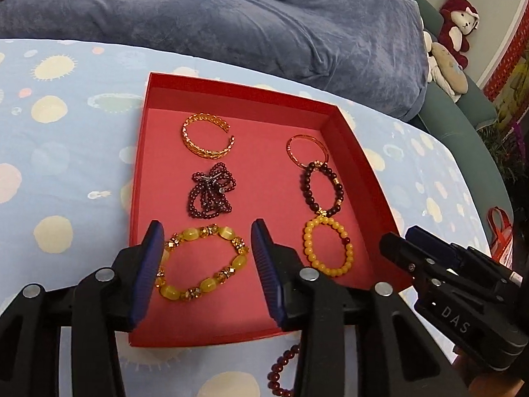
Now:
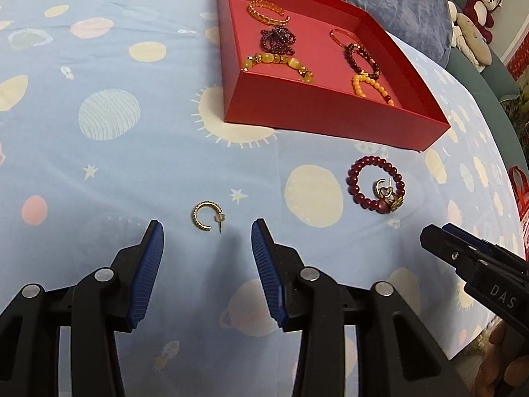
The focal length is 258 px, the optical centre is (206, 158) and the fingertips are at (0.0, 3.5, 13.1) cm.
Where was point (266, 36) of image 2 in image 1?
[195, 192]
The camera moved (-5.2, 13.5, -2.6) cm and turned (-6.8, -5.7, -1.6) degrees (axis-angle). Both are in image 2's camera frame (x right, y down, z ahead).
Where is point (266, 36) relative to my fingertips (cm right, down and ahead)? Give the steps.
Match in image 1: (195, 192)
Lens distortion: too large to triangulate
Depth ≈ 25.1 cm
Right of the camera ≈ 6.5 cm
Down from the camera ≈ -13.2 cm
Offset = (right, down, depth) − fingertips = (6.5, -13.2, 25.1) − (0.0, 3.5, 13.1) = (6.5, -16.7, 12.0) cm
Would the fingertips close on that exact spot? no
